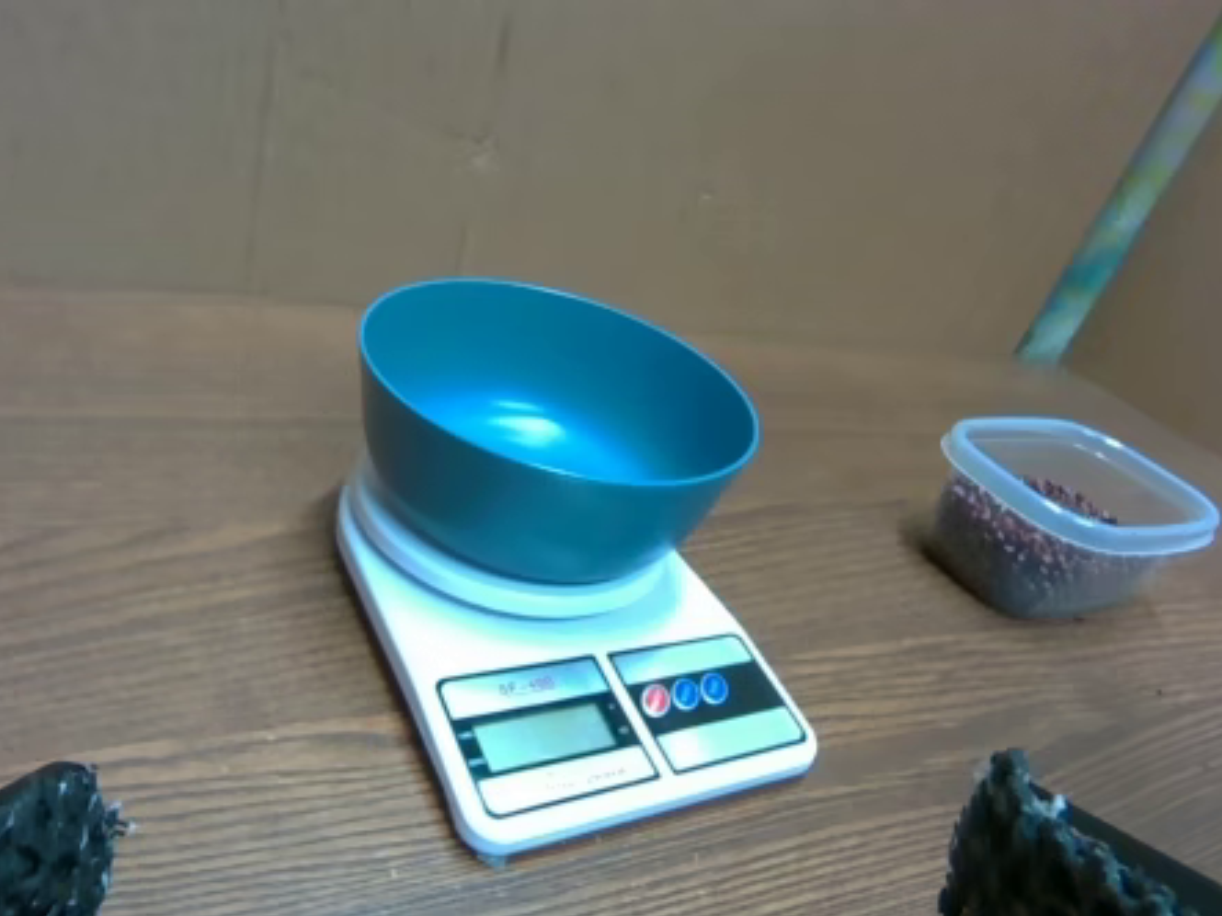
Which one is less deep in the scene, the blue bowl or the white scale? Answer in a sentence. The white scale is closest.
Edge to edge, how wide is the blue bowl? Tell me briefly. 135 millimetres wide.
